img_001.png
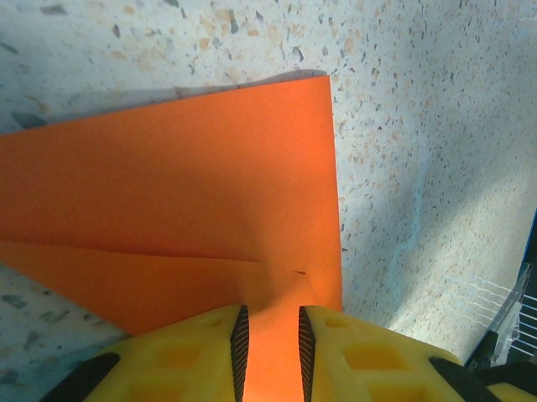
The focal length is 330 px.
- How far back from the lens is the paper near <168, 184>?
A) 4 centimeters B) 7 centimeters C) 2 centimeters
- B)
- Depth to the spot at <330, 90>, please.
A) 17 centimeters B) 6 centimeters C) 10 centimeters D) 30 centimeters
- C)
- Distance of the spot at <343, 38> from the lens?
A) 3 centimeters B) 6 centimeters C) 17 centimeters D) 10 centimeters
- D)
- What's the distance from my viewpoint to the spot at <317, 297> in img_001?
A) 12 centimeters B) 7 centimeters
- A)
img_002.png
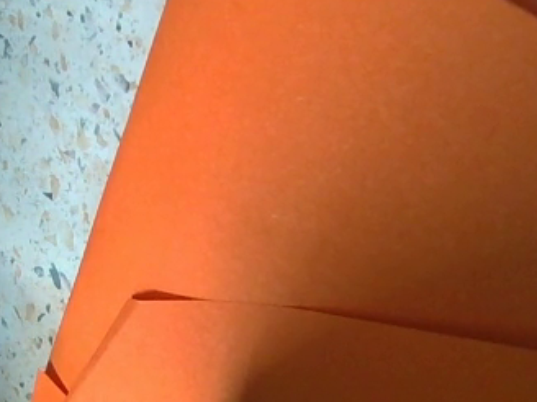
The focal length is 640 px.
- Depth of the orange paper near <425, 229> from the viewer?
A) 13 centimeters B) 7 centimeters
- B)
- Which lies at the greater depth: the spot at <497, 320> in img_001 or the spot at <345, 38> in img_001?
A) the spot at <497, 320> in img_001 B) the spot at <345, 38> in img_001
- A)
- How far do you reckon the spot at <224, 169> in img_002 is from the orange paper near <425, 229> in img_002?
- 3 centimeters.
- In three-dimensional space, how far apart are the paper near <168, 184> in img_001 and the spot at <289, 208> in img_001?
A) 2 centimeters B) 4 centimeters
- B)
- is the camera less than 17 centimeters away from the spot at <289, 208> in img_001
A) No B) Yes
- B)
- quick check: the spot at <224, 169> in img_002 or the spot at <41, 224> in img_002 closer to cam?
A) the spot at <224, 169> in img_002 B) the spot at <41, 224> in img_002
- A)
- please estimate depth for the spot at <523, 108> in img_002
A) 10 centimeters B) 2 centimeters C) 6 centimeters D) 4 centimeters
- C)
